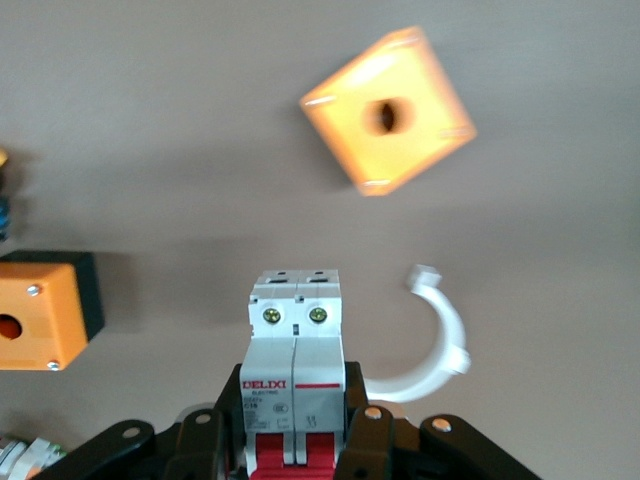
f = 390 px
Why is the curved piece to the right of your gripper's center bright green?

It isn't green; the curved piece is white.

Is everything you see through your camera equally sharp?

No, the yellow-orange piece at the top is blurry, while the object between the gripper's jaws is sharper.

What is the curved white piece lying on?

A plain grey surface

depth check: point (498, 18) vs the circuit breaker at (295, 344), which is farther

Point (498, 18) is further away.

